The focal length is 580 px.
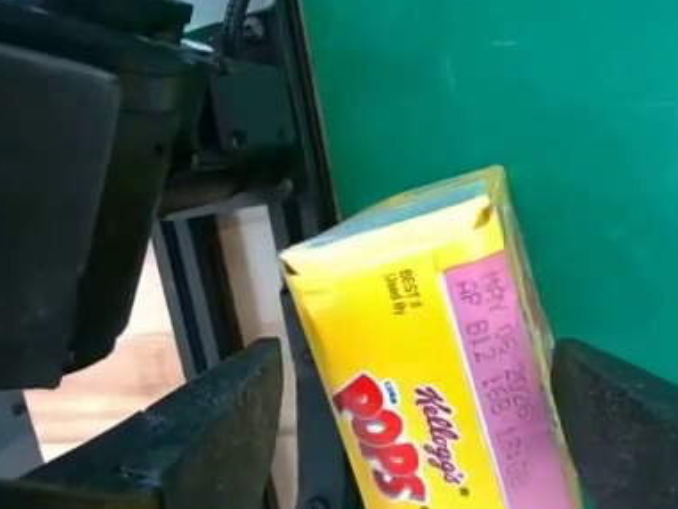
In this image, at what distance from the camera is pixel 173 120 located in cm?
11.6

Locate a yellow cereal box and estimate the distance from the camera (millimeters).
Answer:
(451, 399), 97 millimeters

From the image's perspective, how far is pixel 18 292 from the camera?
0.099m

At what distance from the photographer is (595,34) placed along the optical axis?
0.187 meters

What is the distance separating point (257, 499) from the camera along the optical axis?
9.0 cm

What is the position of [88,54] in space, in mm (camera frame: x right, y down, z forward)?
(-40, -32, 93)

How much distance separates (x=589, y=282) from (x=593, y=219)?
23 mm

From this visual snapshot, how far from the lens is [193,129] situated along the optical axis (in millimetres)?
157

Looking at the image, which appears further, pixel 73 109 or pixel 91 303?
pixel 91 303

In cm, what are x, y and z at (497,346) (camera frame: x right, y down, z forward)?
(2.6, 1.5, 9.4)

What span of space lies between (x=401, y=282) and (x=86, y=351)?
7.0cm

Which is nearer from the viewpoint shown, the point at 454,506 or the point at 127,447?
the point at 127,447

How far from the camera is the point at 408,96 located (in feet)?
0.690

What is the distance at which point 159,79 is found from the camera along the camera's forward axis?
0.105m

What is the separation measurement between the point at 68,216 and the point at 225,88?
0.273 feet

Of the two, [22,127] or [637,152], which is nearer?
[22,127]

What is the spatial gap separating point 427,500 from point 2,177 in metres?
0.088

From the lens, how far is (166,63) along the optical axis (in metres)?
0.105
